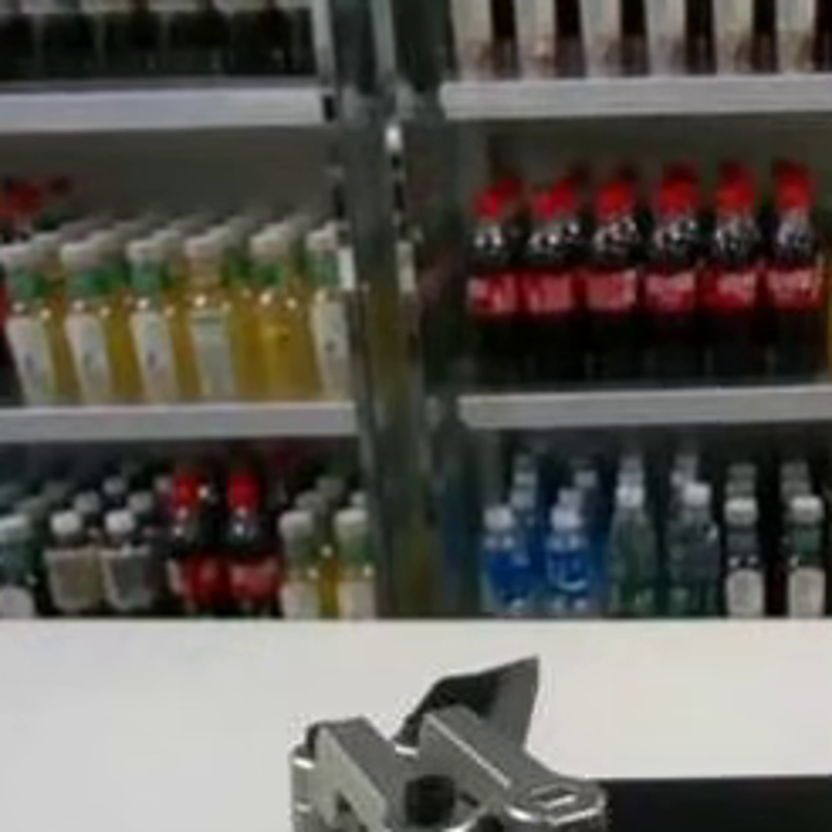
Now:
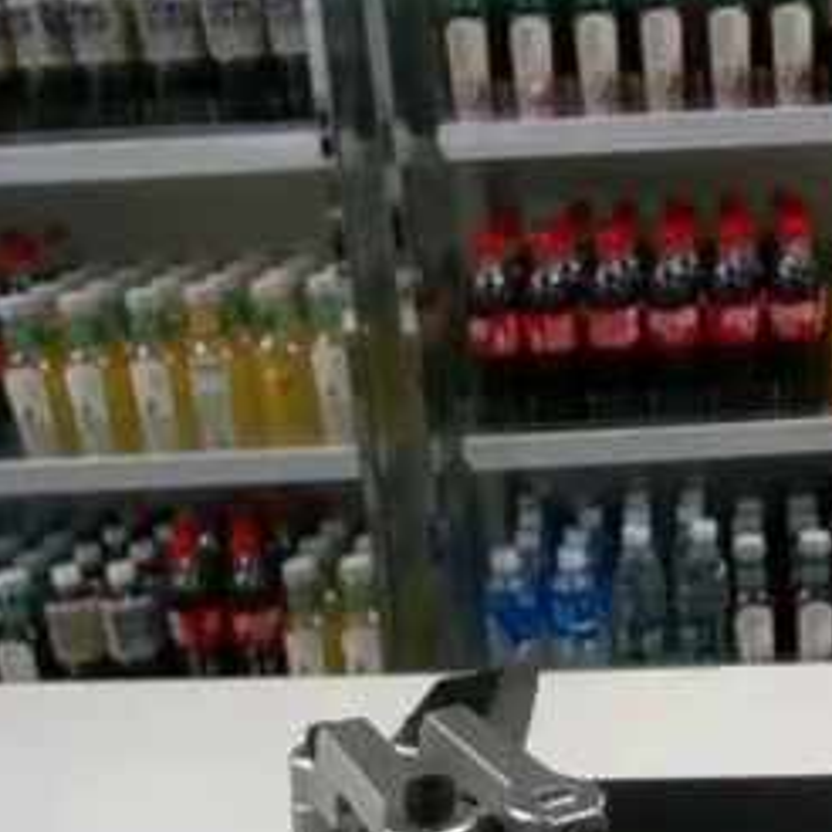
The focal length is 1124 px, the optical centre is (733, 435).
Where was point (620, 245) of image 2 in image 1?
[619, 208]
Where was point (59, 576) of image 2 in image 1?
[58, 524]
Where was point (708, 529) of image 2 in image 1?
[701, 493]
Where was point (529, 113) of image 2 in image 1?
[531, 73]
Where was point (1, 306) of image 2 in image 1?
[4, 254]
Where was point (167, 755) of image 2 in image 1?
[155, 693]
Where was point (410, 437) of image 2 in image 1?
[407, 396]
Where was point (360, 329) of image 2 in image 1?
[358, 287]
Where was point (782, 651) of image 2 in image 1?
[772, 615]
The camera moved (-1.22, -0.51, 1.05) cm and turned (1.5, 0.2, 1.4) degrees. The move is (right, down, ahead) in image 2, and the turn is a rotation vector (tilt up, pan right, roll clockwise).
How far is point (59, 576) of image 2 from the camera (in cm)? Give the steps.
In image 1: (58, 524)
Lens distortion: small
Without the rotation = (58, 524) rotated by (-1.5, -0.2, -1.4) degrees = (54, 571)
Shift in x = 54 − 59 = -5 px, too small to triangulate
Depth by eye ≈ 135.6 cm
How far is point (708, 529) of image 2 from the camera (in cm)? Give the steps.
In image 1: (701, 493)
Lens distortion: small
Without the rotation = (701, 493) rotated by (-1.5, -0.2, -1.4) degrees = (699, 523)
Shift in x = 699 − 708 = -9 px, too small to triangulate
Depth by eye ≈ 135.4 cm
